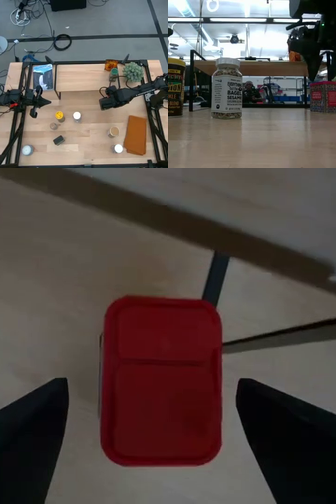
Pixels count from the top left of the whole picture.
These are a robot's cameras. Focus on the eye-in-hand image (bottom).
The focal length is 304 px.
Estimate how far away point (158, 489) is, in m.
0.190
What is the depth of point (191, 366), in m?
0.116
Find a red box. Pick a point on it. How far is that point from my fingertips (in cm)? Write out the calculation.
Where the fingertips would meet: at (154, 387), depth ≈ 10.9 cm
Red box: at (163, 378), depth ≈ 11.5 cm
Ahead = object depth - fingertip depth = 11.5 - 10.9 = 0.6 cm
Right of the fingertips ≈ 0.4 cm
Down from the fingertips ≈ -0.3 cm
Straight-line distance = √(ahead² + right² + down²) = √(0.6² + 0.4² + (-0.3)²) = 0.8 cm
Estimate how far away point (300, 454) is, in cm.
7.3
